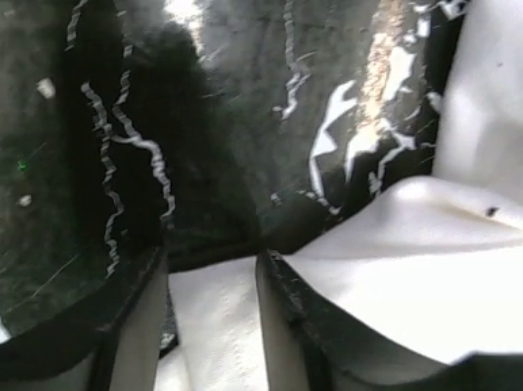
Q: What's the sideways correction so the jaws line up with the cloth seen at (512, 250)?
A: 7.8 cm right
